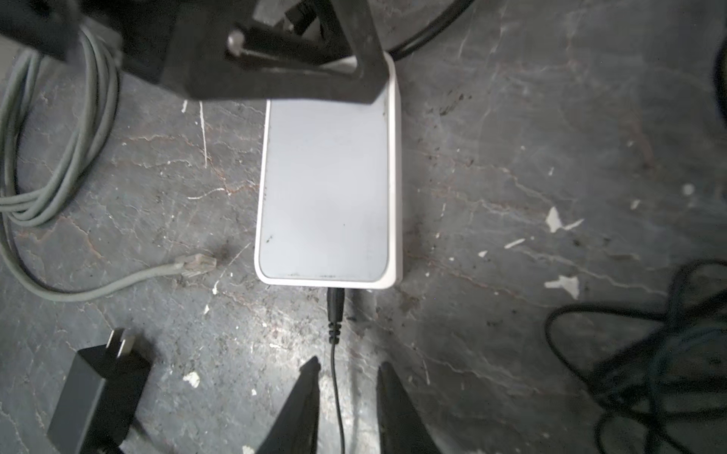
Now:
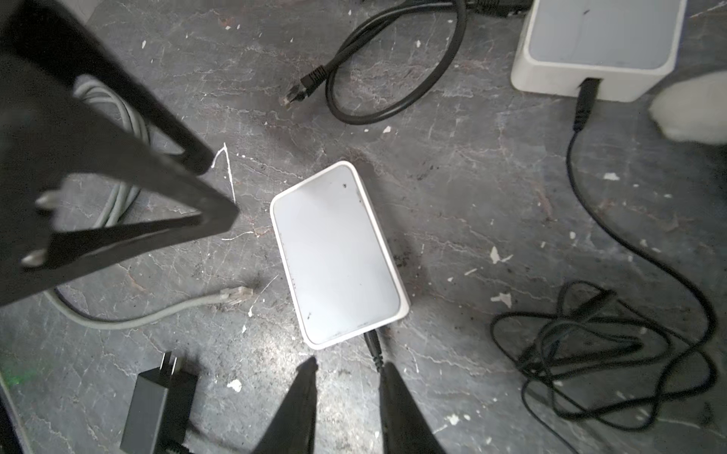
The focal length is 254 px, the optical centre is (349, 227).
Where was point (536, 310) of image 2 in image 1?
[621, 304]
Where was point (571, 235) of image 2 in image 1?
[687, 189]
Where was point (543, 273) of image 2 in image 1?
[634, 248]
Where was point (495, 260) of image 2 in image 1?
[555, 227]
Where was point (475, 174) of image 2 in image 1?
[526, 103]
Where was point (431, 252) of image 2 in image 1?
[455, 215]
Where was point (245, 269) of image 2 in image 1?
[212, 234]
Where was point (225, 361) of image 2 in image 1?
[182, 347]
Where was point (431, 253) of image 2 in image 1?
[455, 216]
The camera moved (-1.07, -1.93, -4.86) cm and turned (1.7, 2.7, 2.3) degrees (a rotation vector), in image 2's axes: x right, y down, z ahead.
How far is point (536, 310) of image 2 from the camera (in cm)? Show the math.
In image 1: (621, 304)
Lens distortion: small
Corrected for the turn = (621, 304) rotated by (-1.7, -2.7, -2.3) degrees = (602, 298)
Shift in x = 602 − 536 = 66 px
Pixels from centre = 602 − 349 = 253 px
Depth = (focal length × move right − pixels from centre × move ahead) / shift = (254 × (-1.07) − 253 × (-4.86)) / 66 = (-271.78 − (-1229.58)) / 66 = 957.8 / 66 = 14.5 cm
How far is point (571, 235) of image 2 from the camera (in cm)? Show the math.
In image 1: (687, 189)
Lens distortion: small
Corrected for the turn = (687, 189) rotated by (-1.7, -2.7, -2.3) degrees = (653, 186)
Shift in x = 653 − 571 = 82 px
Pixels from centre = 653 − 349 = 304 px
Depth = (focal length × move right − pixels from centre × move ahead) / shift = (254 × (-1.07) − 304 × (-4.86)) / 82 = (-271.78 − (-1477.44)) / 82 = 1205.66 / 82 = 14.7 cm
